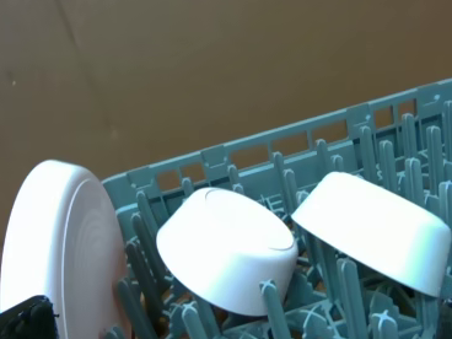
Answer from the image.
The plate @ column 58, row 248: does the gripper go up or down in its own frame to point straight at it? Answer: down
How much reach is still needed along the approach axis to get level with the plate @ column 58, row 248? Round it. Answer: 0.12 metres
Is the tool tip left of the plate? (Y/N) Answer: N
